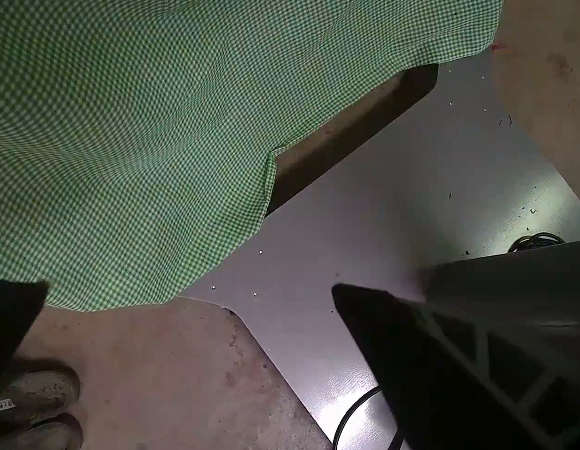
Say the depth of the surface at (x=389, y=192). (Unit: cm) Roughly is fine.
about 70 centimeters
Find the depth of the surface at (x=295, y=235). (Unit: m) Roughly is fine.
about 0.66 meters
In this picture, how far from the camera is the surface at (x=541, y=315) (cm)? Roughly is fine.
about 47 centimeters
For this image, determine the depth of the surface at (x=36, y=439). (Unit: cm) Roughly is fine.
about 60 centimeters
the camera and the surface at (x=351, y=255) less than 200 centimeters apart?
yes
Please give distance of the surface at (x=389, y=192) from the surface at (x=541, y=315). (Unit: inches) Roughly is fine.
about 11 inches
